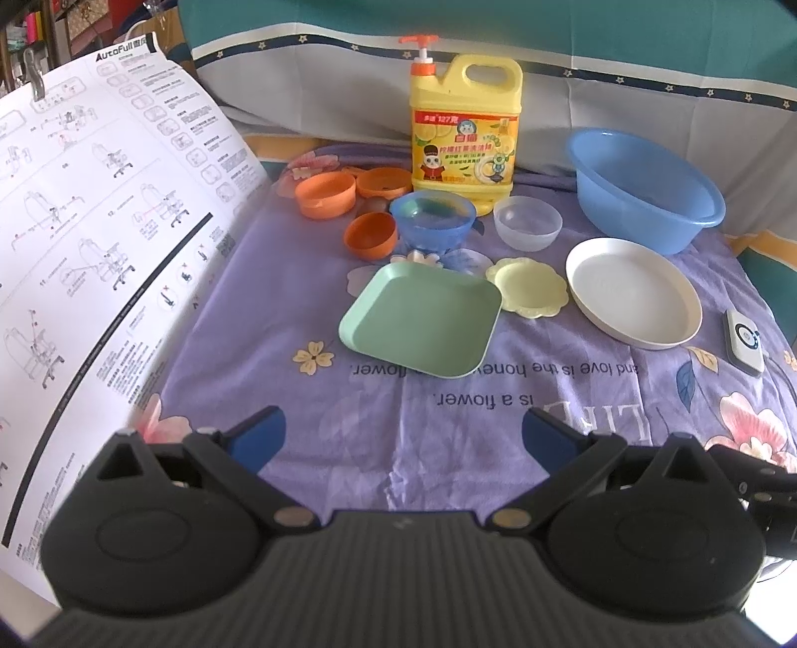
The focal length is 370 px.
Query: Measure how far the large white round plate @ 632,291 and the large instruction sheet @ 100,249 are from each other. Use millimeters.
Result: about 672 millimeters
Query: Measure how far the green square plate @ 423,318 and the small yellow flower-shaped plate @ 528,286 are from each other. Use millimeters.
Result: about 131 millimeters
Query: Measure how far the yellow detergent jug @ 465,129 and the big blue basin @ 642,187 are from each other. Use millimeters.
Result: about 371 millimeters
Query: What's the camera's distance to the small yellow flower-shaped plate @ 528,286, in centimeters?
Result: about 40.8 centimeters
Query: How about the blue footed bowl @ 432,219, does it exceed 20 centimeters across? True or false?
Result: false
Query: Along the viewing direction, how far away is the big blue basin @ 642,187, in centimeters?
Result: about 54.3 centimeters
